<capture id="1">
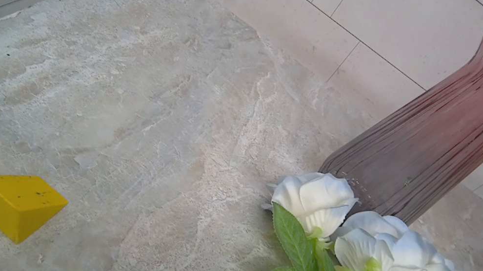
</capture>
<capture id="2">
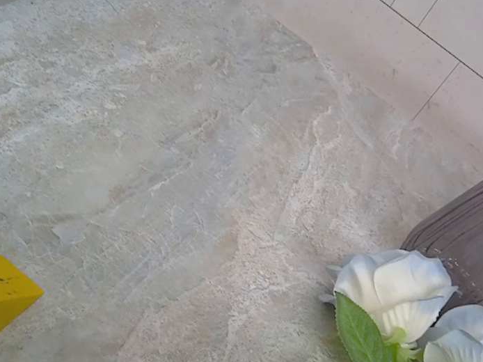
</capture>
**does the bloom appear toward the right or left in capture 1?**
right

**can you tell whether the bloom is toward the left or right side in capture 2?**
right

